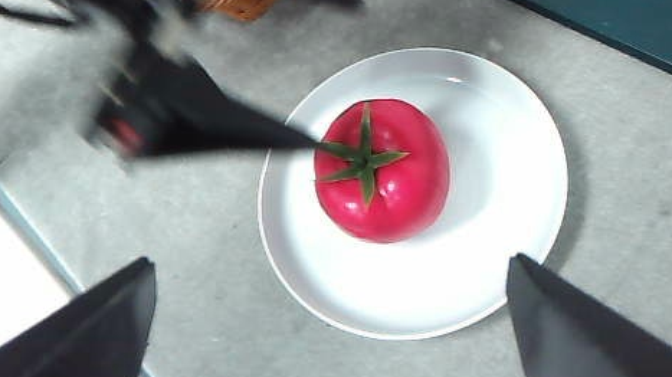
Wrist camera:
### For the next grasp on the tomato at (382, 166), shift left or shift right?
right

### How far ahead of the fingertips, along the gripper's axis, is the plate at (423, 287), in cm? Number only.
20.1

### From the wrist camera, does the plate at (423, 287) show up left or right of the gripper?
right

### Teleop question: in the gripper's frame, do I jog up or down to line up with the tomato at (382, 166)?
down

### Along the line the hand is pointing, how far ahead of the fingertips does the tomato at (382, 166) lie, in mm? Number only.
205

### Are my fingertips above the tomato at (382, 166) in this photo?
no

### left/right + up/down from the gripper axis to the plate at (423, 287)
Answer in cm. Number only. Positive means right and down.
(5.1, 14.7)

